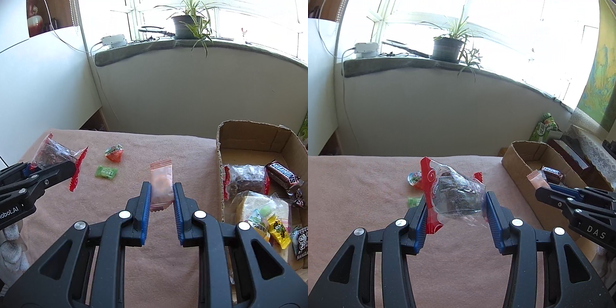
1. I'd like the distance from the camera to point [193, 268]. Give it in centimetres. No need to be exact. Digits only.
14
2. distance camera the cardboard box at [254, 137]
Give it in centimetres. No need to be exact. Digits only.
23
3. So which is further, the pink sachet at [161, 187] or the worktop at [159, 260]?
worktop
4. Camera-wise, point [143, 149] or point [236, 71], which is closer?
point [143, 149]
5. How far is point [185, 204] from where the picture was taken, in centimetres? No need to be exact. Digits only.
9
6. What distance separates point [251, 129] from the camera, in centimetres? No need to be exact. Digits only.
22
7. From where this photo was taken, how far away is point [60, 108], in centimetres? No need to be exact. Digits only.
54
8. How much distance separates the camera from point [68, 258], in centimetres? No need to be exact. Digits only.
4
